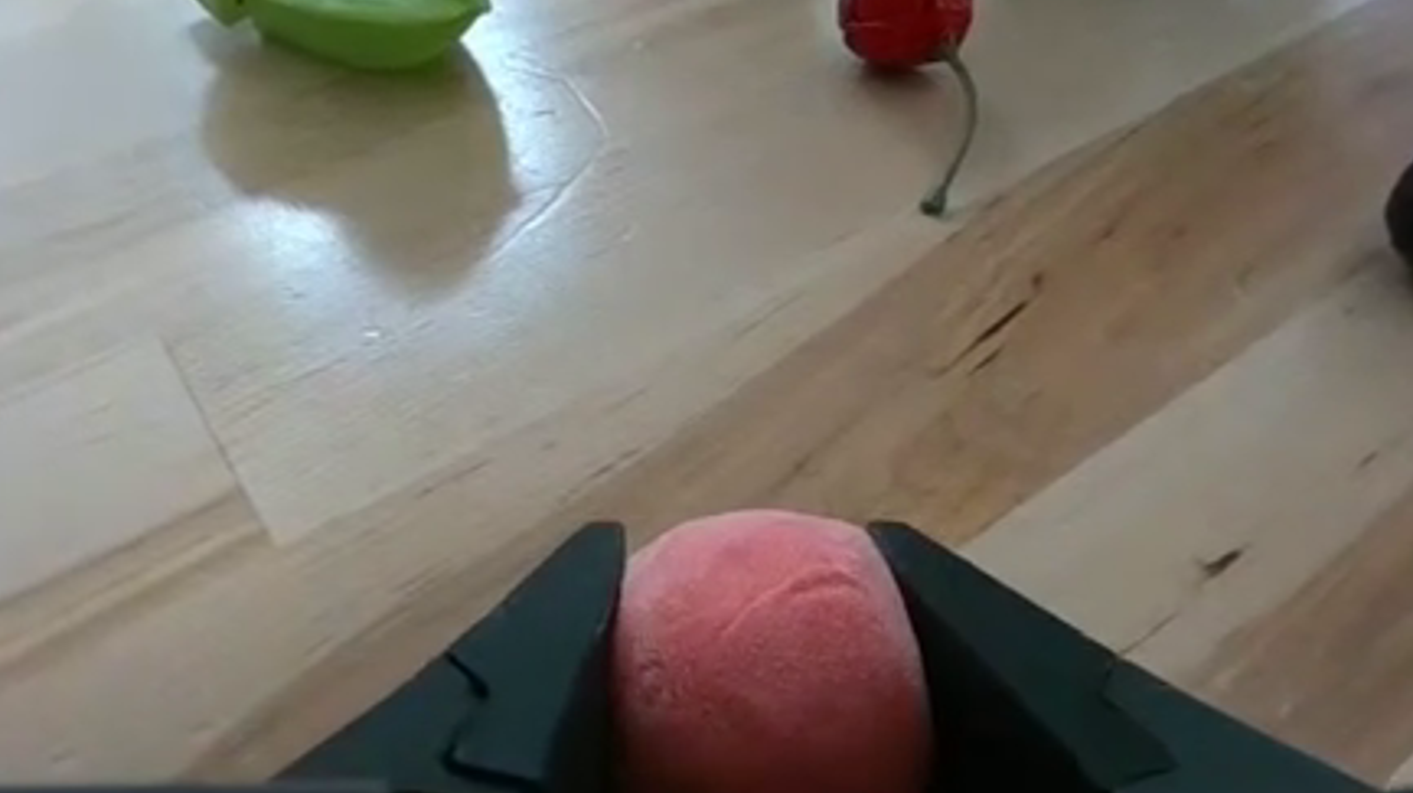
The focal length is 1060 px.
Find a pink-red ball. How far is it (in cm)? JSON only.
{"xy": [765, 696], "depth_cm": 7.9}
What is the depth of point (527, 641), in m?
0.077
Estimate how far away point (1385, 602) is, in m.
0.119
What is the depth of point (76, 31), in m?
0.195
